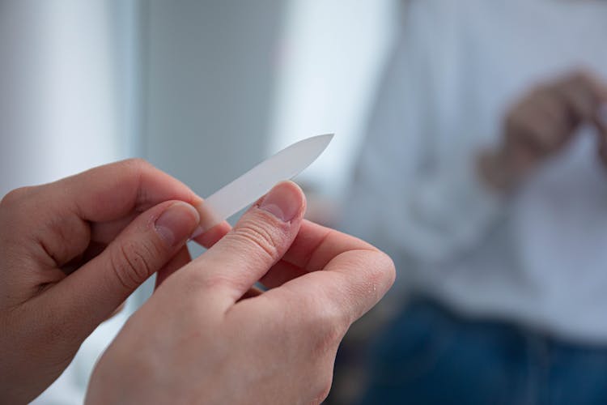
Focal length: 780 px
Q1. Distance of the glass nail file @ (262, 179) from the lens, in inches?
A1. 12.0in

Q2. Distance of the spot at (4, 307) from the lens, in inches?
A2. 11.7in

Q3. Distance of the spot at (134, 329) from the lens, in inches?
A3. 9.5in

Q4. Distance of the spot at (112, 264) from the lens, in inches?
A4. 11.8in

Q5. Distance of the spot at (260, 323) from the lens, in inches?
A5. 9.7in

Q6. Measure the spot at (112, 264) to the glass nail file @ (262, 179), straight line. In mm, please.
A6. 66mm

